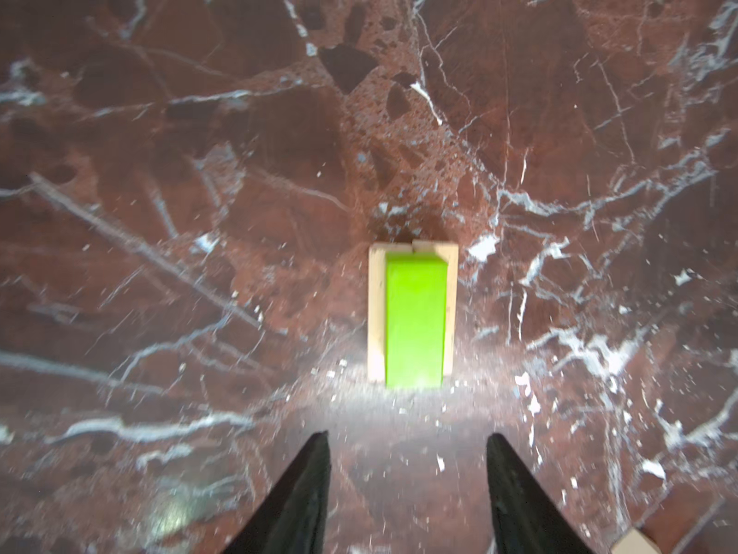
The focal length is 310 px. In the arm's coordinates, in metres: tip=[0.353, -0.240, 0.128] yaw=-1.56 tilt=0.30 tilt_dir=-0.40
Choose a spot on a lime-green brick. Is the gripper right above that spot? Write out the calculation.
Lime-green brick: at (415, 272)
Going straight down, the gripper lands at: (393, 363)
Gap right in the image ≈ 0.010 m
Gap up in the image ≈ 0.043 m
Image right, in the arm's axes = (cos(yaw), sin(yaw)) = (cos(-1.56), sin(-1.56)) = (0.011, -1.000)
Image up, in the arm's axes = (-sin(yaw), cos(yaw)) = (1.000, 0.011)
Move = gap right · image right + gap up · image up = 0.010 · (0.011, -1.000) + 0.043 · (1.000, 0.011) = (0.043, -0.010) m
Goal = tip + move = (0.353, -0.240) + (0.043, -0.010) = (0.396, -0.250) m
Length of the move = √(0.043² + (-0.010)²) = 0.044 m
Lined up (within 0.02 m)? 0.044 ≥ 0.02, so no
